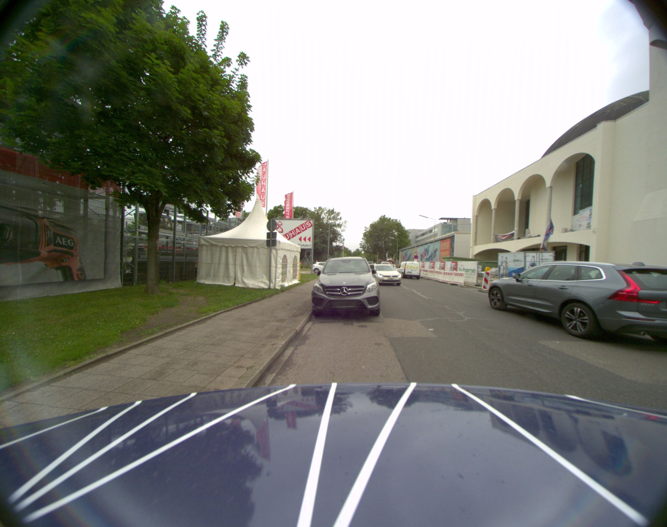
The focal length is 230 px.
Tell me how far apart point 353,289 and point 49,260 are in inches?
341

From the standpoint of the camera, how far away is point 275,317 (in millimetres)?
6667

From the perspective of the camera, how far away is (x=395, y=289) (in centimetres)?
1421

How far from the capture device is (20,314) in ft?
17.3

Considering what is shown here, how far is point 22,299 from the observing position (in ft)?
20.2

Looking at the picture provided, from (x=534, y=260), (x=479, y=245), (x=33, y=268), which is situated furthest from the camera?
(x=479, y=245)

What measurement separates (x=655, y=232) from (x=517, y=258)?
20.9 ft

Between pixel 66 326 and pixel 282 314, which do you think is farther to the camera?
pixel 282 314

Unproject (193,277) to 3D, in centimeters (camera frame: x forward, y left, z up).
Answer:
(1326, 800, -65)

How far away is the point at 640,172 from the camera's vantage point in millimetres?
14536

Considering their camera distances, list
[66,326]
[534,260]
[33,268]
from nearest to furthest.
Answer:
[66,326], [33,268], [534,260]

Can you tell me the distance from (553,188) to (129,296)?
32362 millimetres

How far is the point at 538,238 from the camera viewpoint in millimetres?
21815

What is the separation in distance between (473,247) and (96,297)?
125 ft

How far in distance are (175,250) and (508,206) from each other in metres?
39.5

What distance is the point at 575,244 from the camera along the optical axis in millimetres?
19948

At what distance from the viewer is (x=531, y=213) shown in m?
26.4

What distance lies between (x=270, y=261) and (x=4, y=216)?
7.27m

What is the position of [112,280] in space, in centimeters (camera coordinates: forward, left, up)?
(845, 802, -51)

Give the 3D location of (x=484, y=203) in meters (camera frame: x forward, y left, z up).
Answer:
(33.27, -21.28, 8.84)

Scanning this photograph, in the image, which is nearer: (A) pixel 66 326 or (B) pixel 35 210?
(A) pixel 66 326

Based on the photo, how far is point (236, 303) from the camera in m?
7.78

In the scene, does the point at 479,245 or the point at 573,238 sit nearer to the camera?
the point at 573,238
